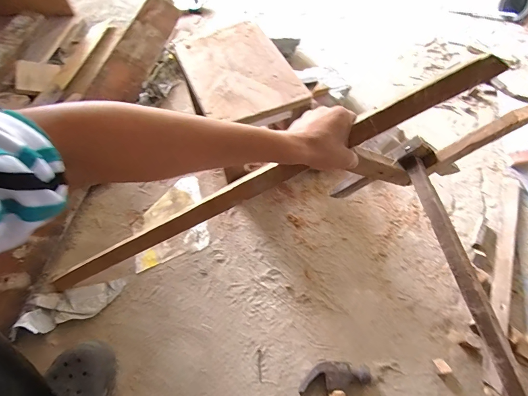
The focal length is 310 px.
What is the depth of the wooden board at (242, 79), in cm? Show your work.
Endpoints: (192, 100), (290, 65)
Actual size ≈ 23.8 cm
Apparent size = √((290 - 192)² + (100 - 65)²) = 104 px
Depth = focal length · actual size / apparent size = 310 · 23.8 / 104 = 70.9 cm
